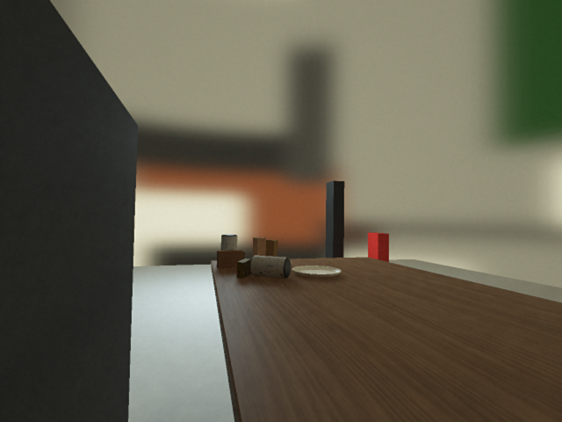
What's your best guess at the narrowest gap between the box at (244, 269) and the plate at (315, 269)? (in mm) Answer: approximately 141 mm
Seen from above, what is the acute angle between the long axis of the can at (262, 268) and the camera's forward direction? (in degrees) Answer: approximately 70 deg
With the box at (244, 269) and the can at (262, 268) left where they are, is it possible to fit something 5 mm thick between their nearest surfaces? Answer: yep
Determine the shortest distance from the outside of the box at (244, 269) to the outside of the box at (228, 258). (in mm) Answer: approximately 119 mm
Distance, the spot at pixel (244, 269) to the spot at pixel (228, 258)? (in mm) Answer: approximately 198 mm
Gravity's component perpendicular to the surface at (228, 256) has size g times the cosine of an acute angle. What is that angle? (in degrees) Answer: approximately 89 deg
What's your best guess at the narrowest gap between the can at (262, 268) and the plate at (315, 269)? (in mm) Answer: approximately 21 mm
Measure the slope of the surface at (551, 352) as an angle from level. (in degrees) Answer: approximately 0 deg
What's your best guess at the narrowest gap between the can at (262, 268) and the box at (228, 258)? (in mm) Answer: approximately 141 mm
